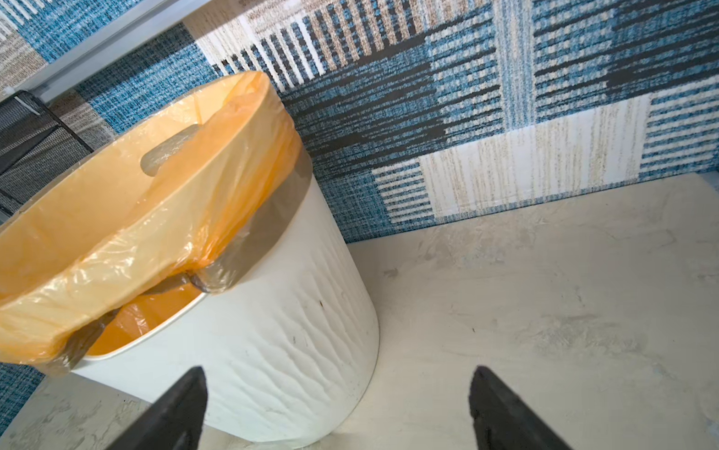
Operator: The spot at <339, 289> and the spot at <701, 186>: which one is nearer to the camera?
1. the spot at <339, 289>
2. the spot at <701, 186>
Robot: 1. the spot at <339, 289>
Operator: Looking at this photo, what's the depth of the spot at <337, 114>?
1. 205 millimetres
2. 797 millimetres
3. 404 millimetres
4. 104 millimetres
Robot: 3. 404 millimetres
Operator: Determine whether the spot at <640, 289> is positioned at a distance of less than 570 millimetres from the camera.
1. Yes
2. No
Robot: 1. Yes
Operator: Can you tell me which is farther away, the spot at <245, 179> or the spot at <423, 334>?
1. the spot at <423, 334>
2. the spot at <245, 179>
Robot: 1. the spot at <423, 334>
